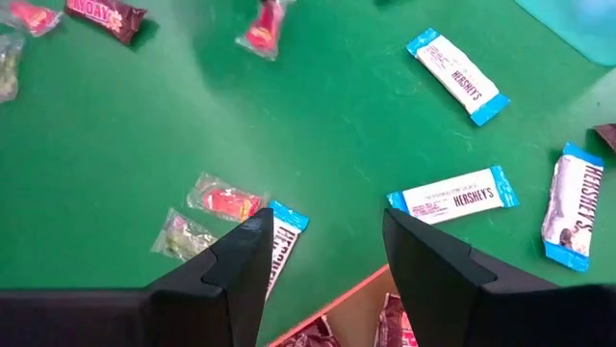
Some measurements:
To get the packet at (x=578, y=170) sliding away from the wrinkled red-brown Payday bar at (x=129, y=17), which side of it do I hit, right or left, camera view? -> left
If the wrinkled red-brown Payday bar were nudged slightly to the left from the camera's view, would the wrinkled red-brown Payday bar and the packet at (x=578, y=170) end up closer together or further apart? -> further apart
